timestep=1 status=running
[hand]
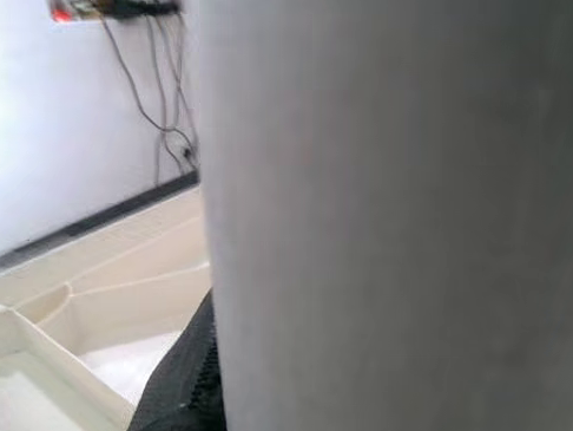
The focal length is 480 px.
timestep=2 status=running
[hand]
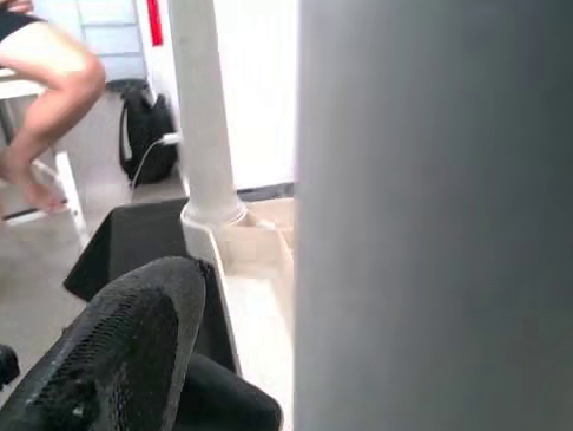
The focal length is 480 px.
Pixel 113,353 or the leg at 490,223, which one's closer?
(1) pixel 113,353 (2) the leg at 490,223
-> 2
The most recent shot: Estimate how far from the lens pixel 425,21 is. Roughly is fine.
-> 3 centimeters
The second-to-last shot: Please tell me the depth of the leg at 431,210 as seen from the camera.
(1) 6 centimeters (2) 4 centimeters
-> 2
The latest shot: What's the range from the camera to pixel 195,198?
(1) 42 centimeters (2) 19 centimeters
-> 1
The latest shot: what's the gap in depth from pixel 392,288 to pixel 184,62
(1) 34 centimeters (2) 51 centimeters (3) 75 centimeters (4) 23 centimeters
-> 1
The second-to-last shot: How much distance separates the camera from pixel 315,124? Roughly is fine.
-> 4 centimeters
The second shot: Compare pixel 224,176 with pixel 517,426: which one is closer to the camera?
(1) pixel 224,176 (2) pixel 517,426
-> 2
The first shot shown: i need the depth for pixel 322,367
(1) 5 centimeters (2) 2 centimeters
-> 1
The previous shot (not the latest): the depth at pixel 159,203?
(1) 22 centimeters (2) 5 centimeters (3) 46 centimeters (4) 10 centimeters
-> 3
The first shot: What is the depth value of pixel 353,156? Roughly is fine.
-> 4 centimeters
